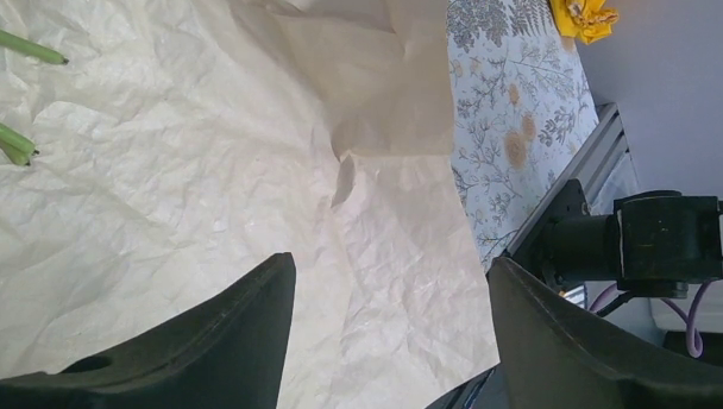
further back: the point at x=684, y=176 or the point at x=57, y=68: the point at x=684, y=176
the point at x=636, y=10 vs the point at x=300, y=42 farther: the point at x=636, y=10
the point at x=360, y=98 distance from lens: 28.0 centimetres
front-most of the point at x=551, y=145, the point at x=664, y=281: the point at x=664, y=281
